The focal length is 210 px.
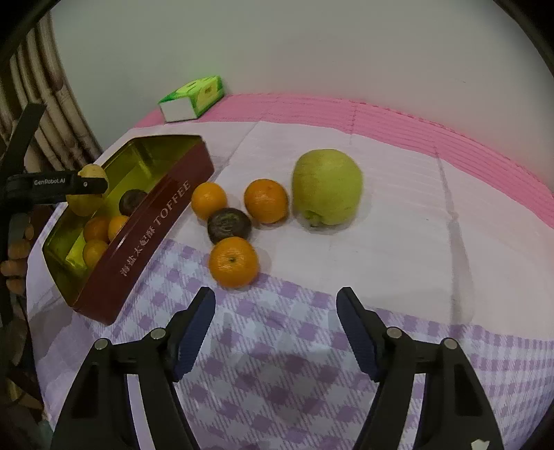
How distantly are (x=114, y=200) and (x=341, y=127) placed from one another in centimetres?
36.9

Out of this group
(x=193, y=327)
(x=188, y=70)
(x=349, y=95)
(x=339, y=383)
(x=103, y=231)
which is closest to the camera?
(x=193, y=327)

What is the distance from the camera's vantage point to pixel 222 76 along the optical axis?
393mm

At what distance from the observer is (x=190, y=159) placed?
0.685ft

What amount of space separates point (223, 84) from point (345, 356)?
1.835ft

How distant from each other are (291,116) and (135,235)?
30.3cm

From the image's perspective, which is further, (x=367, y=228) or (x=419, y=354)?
(x=367, y=228)

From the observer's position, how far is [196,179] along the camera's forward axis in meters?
0.229

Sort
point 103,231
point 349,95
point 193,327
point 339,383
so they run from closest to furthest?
point 193,327 < point 339,383 < point 103,231 < point 349,95

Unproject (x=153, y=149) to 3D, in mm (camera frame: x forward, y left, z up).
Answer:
(277, 192, 134)

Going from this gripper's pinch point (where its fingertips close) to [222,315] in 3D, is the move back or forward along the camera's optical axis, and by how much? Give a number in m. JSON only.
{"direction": "forward", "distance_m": 0.024}

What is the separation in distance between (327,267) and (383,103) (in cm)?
37.1

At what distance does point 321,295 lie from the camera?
15.6cm

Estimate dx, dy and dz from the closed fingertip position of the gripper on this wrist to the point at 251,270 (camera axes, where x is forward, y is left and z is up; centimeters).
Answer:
(2.4, 1.8, 1.0)

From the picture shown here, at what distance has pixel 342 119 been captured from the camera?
0.307 m

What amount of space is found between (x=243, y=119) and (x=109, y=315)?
0.354m

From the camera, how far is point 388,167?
232 millimetres

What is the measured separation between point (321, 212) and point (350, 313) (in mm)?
91

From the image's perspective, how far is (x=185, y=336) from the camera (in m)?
0.073

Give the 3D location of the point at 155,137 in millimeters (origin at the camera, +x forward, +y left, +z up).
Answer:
(252, 175, 142)

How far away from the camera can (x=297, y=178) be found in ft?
0.548

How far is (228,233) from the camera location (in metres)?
0.173

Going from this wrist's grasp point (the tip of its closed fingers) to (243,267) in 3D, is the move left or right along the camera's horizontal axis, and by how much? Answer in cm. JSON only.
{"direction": "left", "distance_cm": 2.4}

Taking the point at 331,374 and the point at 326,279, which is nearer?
the point at 331,374

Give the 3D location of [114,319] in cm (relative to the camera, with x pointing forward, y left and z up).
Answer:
(15.2, 15.7, -8.2)

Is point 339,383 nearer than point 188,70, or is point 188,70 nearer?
point 339,383

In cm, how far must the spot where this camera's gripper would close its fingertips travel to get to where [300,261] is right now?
5.1
